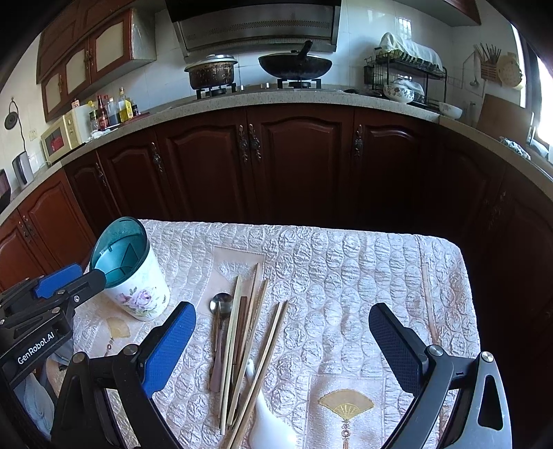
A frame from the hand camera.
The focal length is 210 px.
- true distance the metal spoon at column 221, row 304 to the white quilted cloth at column 363, row 276: 0.235 metres
- z offset point column 152, row 294 from the white ceramic spoon at column 268, row 419: 0.093 metres
- range to point column 416, row 144: 0.680 metres
- the white quilted cloth at column 363, row 276 z-depth: 0.331 metres
- which farther the metal spoon at column 221, row 304 vs point column 392, row 124: point column 392, row 124
